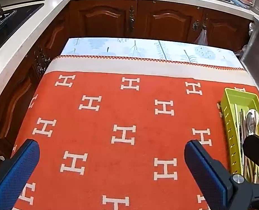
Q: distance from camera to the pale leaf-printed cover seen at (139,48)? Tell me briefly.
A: Somewhere near 56.1 cm.
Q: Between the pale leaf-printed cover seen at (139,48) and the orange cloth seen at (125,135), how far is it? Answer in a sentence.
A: It's about 32.9 cm.
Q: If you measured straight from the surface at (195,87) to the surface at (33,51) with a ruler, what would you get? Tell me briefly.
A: Around 51.6 cm.
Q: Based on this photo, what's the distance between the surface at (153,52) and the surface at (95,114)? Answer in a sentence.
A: The distance is about 30.5 cm.
